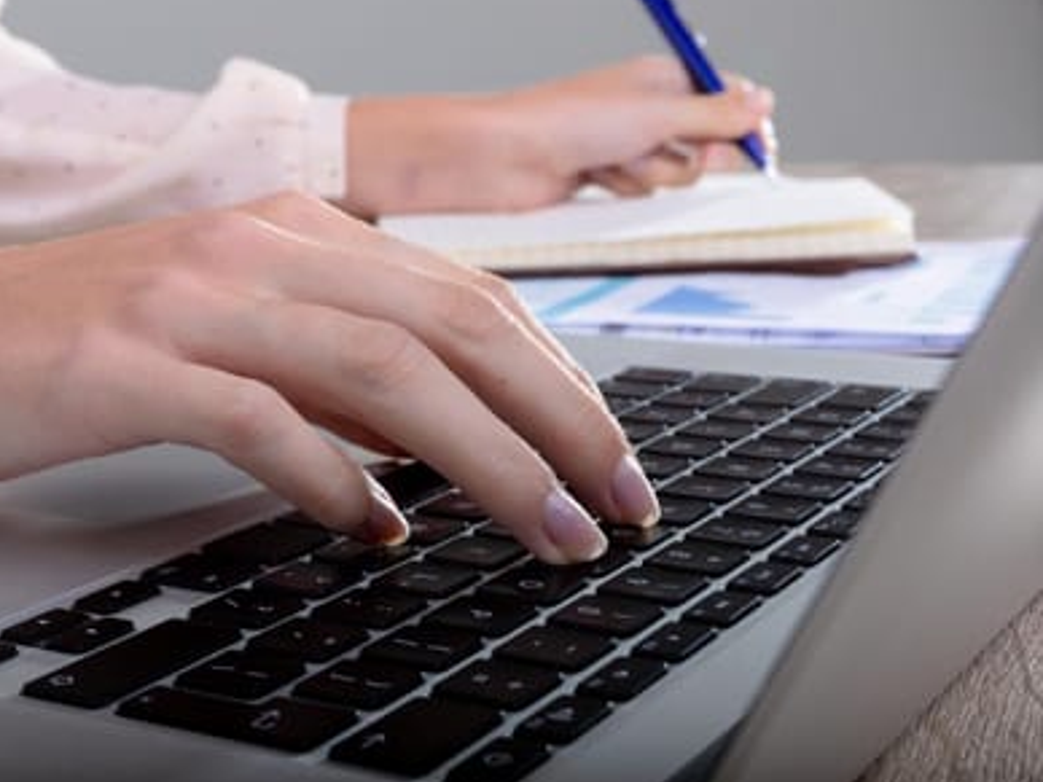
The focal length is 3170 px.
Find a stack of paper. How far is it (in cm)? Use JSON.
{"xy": [794, 305], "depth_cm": 104.7}
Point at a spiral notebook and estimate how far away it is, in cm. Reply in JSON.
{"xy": [686, 229], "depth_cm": 114.1}
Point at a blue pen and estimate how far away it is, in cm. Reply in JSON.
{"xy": [686, 49], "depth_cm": 134.1}
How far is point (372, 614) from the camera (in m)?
0.734
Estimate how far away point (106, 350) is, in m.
0.810
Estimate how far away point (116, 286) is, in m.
0.825
